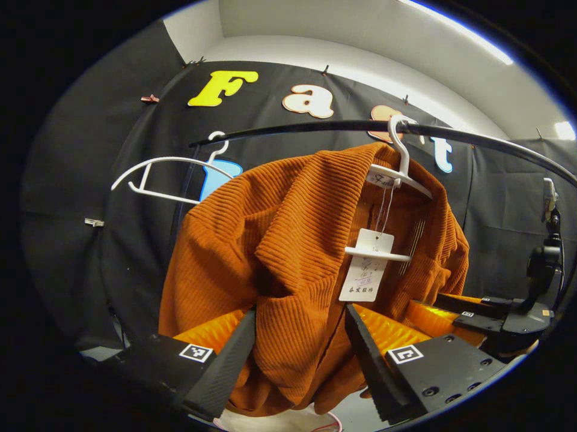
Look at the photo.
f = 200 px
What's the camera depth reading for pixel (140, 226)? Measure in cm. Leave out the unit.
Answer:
70.3
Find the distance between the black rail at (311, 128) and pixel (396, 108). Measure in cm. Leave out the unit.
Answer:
91.0
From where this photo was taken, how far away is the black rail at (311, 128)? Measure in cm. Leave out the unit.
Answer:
25.0
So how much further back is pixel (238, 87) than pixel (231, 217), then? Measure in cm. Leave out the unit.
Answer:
57.5
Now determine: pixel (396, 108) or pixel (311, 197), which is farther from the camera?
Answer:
pixel (396, 108)
